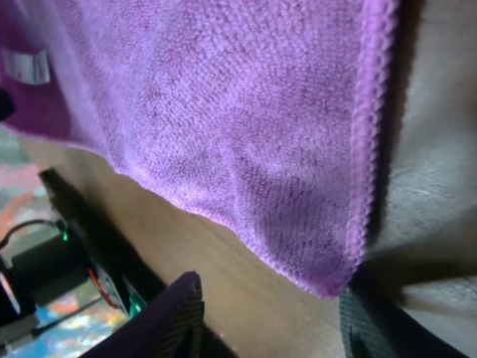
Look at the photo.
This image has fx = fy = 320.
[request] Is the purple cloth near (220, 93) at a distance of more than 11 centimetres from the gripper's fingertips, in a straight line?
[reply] Nope.
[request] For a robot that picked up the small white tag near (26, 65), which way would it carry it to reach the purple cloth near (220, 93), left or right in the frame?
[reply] Right.
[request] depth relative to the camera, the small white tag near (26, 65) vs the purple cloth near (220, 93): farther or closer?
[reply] Farther.
